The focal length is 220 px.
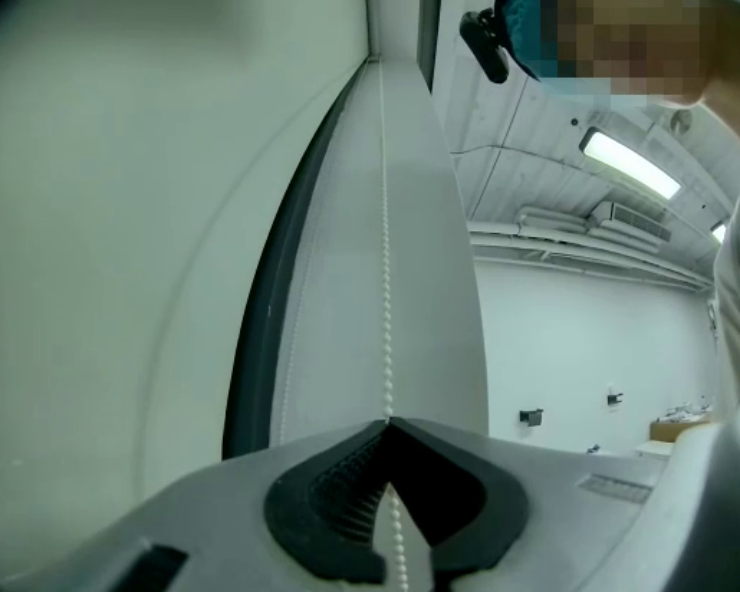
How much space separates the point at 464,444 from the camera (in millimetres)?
71

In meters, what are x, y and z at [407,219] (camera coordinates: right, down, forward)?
(0.049, -0.104, 0.283)

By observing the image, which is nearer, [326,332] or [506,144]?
[326,332]

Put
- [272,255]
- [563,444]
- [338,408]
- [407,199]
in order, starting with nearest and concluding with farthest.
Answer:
[338,408] → [272,255] → [407,199] → [563,444]

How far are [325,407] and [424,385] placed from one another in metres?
0.103

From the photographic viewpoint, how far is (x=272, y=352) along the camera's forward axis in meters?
0.209

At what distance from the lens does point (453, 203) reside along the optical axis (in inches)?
11.37

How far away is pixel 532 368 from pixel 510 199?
4.752 feet

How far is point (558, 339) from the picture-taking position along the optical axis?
1.544 m

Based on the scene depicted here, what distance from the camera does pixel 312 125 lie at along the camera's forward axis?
33.3 cm

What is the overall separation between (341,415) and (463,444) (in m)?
0.153

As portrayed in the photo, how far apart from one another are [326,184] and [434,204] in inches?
6.68

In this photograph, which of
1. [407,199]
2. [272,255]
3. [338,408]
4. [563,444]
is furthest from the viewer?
[563,444]

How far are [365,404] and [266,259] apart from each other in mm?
191

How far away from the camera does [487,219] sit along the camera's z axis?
1829 mm

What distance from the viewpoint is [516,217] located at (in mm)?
1551

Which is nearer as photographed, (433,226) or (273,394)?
(273,394)

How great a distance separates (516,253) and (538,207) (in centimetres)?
46.4

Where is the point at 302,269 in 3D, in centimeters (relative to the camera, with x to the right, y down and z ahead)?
(-8.4, -3.4, 26.6)

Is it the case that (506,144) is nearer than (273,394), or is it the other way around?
(273,394)

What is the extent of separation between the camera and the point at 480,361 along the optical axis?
0.200 m

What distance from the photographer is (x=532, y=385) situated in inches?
56.13

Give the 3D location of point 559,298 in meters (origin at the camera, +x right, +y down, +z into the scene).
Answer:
(1.830, -0.020, 1.689)
